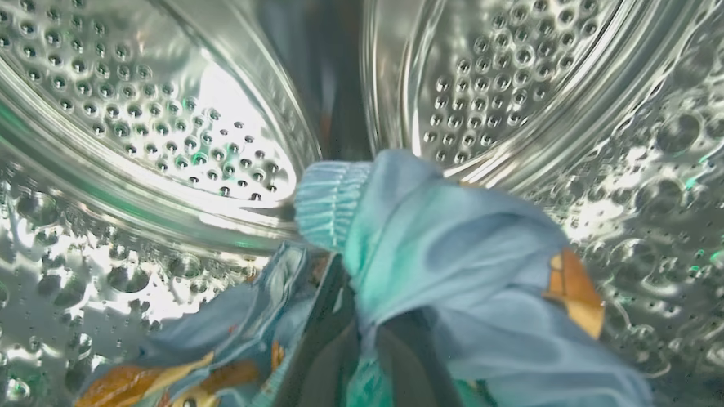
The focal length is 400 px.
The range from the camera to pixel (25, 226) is 24.6 centimetres.
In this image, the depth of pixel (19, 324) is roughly 21.2 centimetres.
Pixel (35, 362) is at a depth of 20.6 centimetres.
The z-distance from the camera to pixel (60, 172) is 28.4 centimetres.
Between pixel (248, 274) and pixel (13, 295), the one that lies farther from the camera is pixel (248, 274).
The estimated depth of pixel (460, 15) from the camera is 27.5 centimetres.
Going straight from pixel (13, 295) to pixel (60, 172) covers 10.1 centimetres.
